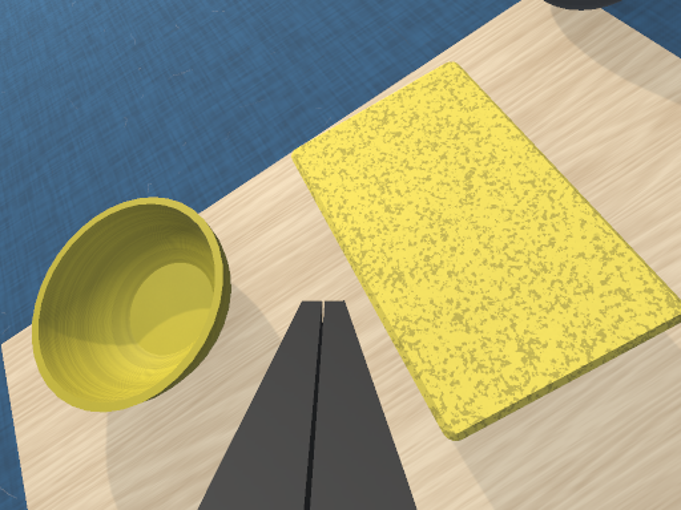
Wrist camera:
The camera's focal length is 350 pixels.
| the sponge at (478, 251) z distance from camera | 4in |
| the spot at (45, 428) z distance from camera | 6in |
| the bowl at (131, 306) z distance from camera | 6in |
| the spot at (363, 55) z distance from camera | 7in |
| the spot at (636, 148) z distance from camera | 5in |
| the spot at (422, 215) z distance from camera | 4in |
